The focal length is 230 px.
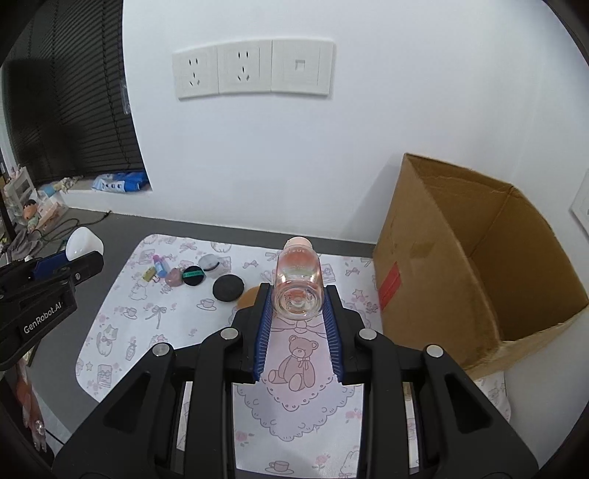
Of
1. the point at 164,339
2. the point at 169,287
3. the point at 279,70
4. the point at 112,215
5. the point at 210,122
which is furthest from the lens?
the point at 112,215

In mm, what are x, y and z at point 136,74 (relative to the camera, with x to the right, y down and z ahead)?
(-298, -295, 264)

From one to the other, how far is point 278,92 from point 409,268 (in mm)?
311

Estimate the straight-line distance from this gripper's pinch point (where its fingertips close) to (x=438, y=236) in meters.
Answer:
0.162

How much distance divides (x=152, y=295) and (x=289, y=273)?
0.369 meters

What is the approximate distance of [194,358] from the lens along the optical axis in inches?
2.56

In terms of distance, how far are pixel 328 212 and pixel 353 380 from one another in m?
0.390

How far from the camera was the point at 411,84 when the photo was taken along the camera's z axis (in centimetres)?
25.0

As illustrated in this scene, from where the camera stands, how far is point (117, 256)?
41.6 cm

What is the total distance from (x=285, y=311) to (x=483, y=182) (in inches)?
16.56

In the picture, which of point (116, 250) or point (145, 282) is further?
point (116, 250)

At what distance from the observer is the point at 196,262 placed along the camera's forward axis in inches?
16.64

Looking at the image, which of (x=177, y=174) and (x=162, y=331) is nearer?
(x=162, y=331)

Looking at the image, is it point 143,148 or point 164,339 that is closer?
point 164,339

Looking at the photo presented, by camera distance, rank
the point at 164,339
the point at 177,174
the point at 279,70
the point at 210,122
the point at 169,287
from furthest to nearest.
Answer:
the point at 177,174 → the point at 169,287 → the point at 210,122 → the point at 164,339 → the point at 279,70

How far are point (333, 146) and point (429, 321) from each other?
11.34 inches

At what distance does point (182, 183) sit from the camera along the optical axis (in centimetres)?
43.3

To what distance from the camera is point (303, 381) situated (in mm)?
272

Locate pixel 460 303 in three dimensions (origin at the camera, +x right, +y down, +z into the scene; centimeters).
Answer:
(13.9, 5.9, 14.8)

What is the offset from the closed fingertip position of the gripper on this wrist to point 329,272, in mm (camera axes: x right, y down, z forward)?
(62, 38, 289)

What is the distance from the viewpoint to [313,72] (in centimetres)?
26.4

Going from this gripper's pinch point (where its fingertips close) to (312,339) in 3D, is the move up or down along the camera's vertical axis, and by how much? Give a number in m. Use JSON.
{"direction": "down", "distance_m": 0.127}

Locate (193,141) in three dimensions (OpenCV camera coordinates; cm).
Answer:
(-18.9, -16.9, 36.3)

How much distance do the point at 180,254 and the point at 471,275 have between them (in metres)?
0.486

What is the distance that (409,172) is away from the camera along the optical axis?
0.274 m

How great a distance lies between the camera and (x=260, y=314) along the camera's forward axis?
89 mm

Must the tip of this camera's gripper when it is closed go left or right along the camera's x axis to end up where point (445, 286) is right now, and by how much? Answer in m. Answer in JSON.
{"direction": "right", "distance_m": 0.140}
